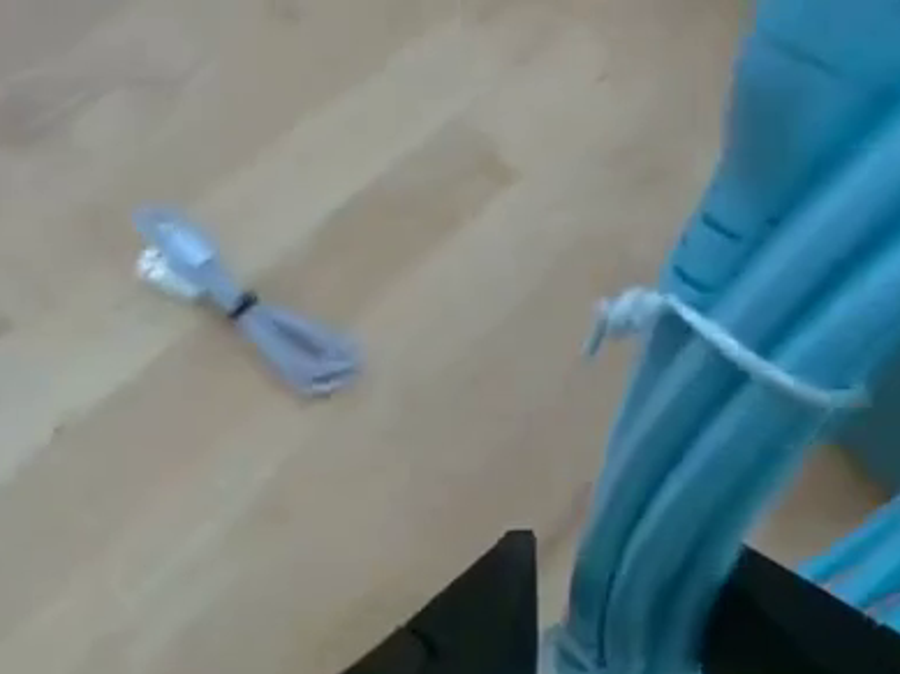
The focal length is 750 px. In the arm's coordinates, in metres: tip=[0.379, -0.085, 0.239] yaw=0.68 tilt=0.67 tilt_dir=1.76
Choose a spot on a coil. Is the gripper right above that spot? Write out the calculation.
Coil: pixel (625, 568)
Going straight down, the gripper lands at: (610, 555)
Error right in the picture ≈ -0.005 m
Error up in the picture ≈ -0.002 m
Picture right, in the arm's axes = (cos(yaw), sin(yaw)) = (cos(0.68), sin(0.68)) = (0.778, 0.629)
Picture up, in the arm's axes = (-sin(yaw), cos(yaw)) = (-0.629, 0.778)
Move = error right × picture right + error up × picture up = -0.005 × (0.778, 0.629) + (-0.002) × (-0.629, 0.778) = (-0.003, -0.005) m
New position = tip + move = (0.379, -0.085) + (-0.003, -0.005) = (0.376, -0.090) m
Length of the move = √((-0.003)² + (-0.005)²) = 0.006 m
Lined up (within 0.02 m)? 0.006 < 0.02, so yes
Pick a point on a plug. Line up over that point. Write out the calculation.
Plug: pixel (239, 311)
Going straight down, the gripper lands at: (610, 555)
Error right in the picture ≈ -0.067 m
Error up in the picture ≈ 0.122 m
Picture right, in the arm's axes = (cos(yaw), sin(yaw)) = (cos(0.68), sin(0.68)) = (0.778, 0.629)
Picture up, in the arm's axes = (-sin(yaw), cos(yaw)) = (-0.629, 0.778)
Move = error right × picture right + error up × picture up = -0.067 × (0.778, 0.629) + 0.122 × (-0.629, 0.778) = (-0.129, 0.053) m
New position = tip + move = (0.379, -0.085) + (-0.129, 0.053) = (0.250, -0.032) m
Length of the move = √((-0.129)² + 0.053²) = 0.139 m
Lined up to begin with (within 0.02 m)? 0.139 ≥ 0.02, so no
